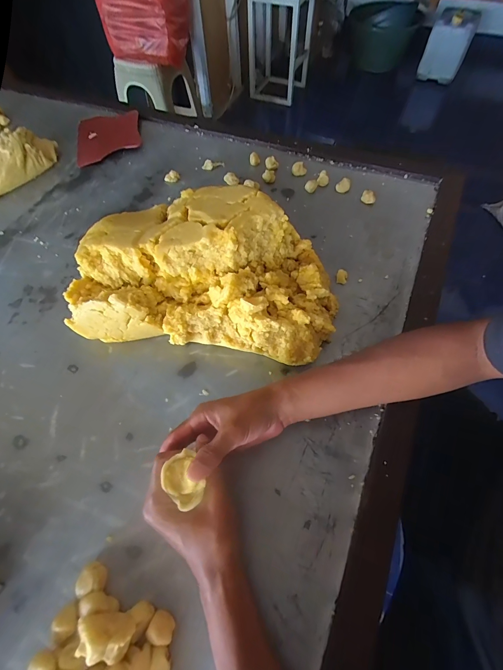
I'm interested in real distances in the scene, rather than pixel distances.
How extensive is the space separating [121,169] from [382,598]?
816mm

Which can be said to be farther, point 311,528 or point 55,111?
point 55,111

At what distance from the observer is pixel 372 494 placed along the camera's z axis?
1.510 feet

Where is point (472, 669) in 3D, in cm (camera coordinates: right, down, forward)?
(23.3, 35.3, 32.7)

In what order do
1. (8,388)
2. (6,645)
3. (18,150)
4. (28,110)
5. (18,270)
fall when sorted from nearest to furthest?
(6,645) → (8,388) → (18,270) → (18,150) → (28,110)

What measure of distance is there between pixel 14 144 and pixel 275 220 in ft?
1.78

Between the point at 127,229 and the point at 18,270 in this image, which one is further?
the point at 18,270

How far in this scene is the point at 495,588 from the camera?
0.31m

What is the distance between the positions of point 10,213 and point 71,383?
385 mm

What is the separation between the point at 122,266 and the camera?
0.41 metres

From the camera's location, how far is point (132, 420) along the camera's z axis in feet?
1.24

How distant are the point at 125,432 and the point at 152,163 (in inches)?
20.20

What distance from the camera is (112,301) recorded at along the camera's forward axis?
372 millimetres

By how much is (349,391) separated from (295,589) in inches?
7.60

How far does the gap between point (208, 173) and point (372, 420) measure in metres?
0.54

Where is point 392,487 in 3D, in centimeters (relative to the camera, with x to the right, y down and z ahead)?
(20.7, 22.5, 45.7)

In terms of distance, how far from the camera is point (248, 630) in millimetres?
245

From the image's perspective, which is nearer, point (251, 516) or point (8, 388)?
point (251, 516)

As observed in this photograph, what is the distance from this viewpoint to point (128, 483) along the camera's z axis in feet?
1.13

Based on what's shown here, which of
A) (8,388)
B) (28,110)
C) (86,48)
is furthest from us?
(86,48)

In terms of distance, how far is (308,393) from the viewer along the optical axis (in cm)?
32.1

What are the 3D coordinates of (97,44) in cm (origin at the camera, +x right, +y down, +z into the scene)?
(-69.6, -131.6, 140.7)

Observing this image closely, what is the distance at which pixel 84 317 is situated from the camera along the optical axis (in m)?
0.39
